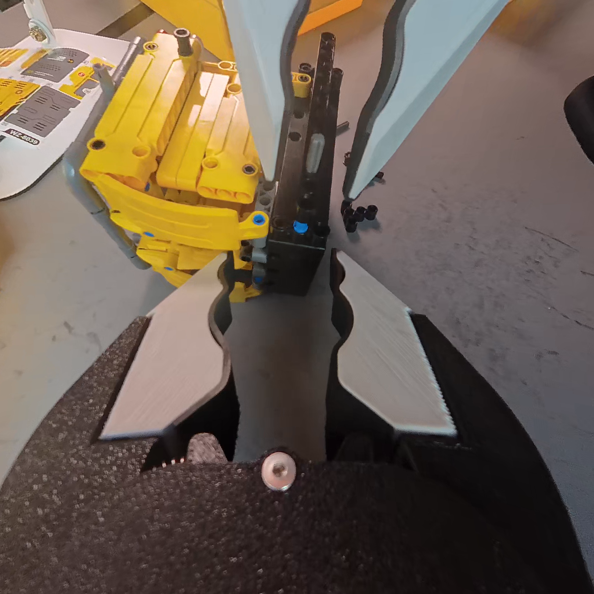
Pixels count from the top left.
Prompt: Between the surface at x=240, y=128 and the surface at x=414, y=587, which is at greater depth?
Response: The surface at x=240, y=128.

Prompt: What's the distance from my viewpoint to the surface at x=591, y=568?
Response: 5.3 inches.

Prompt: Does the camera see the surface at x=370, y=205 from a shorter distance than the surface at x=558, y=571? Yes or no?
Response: No.

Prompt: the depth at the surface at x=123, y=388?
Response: 2.8 inches.

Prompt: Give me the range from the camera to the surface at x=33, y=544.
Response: 1.9 inches.

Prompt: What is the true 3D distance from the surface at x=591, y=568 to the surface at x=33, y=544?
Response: 7.9 inches.

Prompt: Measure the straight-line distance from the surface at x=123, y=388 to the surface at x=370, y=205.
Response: 7.1 inches.

